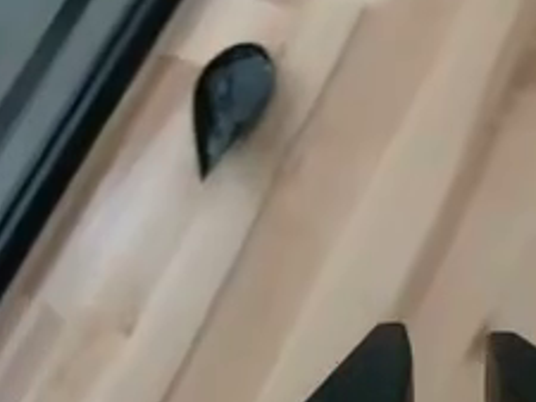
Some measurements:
the glossy black teardrop-shaped plate width: 6.3 centimetres
distance camera to the glossy black teardrop-shaped plate: 45.0 centimetres
